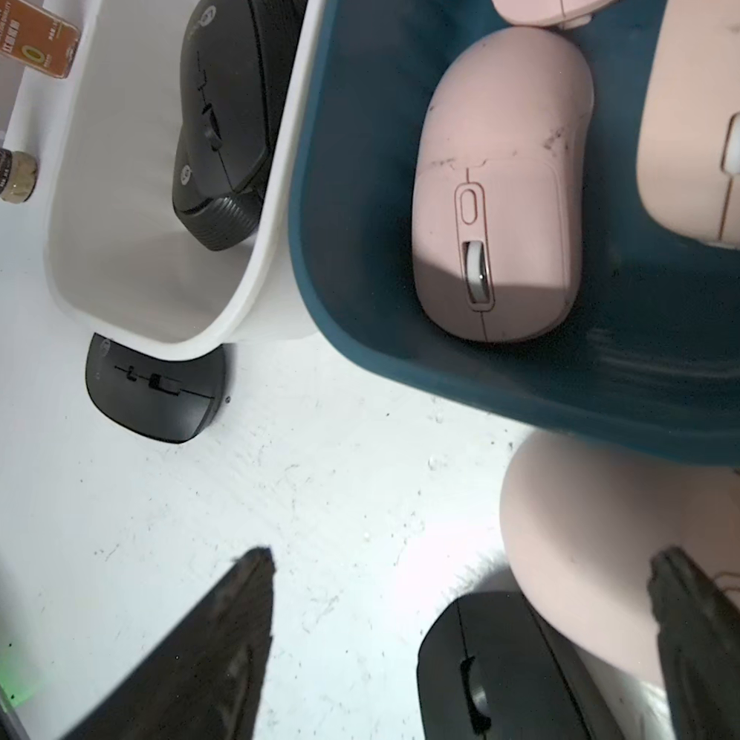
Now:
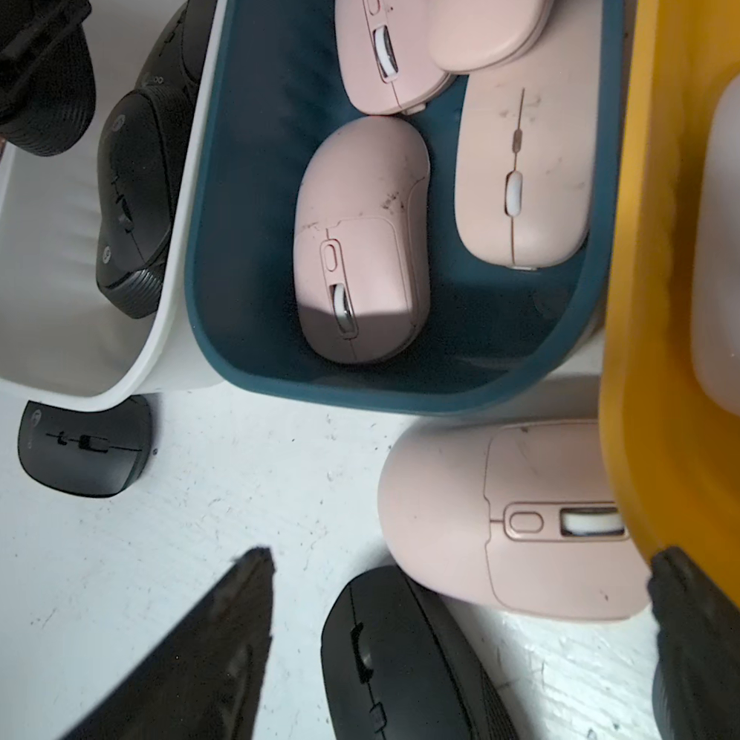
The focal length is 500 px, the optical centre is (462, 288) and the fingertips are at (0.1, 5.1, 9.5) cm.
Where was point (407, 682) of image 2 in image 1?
out of view
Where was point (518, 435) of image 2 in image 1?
[729, 480]
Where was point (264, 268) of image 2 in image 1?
[378, 210]
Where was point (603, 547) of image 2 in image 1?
out of view
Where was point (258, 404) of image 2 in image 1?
[350, 367]
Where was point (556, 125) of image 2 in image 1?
out of view
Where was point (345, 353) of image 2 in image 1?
[471, 327]
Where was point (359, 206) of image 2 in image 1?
[512, 142]
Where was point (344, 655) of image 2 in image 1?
[450, 690]
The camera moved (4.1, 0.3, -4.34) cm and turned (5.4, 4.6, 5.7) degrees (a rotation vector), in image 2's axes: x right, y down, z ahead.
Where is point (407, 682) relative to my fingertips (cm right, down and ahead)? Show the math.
Match in image 1: out of view, so can't triangulate
Estimated depth: about 17.0 cm
Right of the camera: about -1.9 cm
Down from the camera: about 12.5 cm
From the fingertips = (right, down, depth) - fingertips = (-1.9, 12.5, 17.0) - (0.1, 5.1, 9.5) = (-2.0, 7.4, 7.5) cm
Between the fingers? no
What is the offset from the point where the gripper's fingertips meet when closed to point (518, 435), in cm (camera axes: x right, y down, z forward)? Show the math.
Match in image 1: (729, 480)
Lens distortion: small
Without the rotation = (729, 480) rotated by (-5.4, -4.6, -5.7) degrees = (708, 501)
Disparity in x = 708 - 518 = 190 px
Pixels from centre = 708 - 462 = 246 px
Depth = (focal length * move right - pixels from centre * move ahead) / disparity = (500 * 4.1 - 246 * (-4.34)) / 190 = (2050 - (-1067.64)) / 190 = 3117.64 / 190 = 16.4 cm
Right of the camera: about 1.8 cm
Down from the camera: about 4.5 cm
From the fingertips = (right, down, depth) - fingertips = (1.8, 4.5, 16.4) - (0.1, 5.1, 9.5) = (1.7, -0.6, 6.9) cm
Between the fingers? no
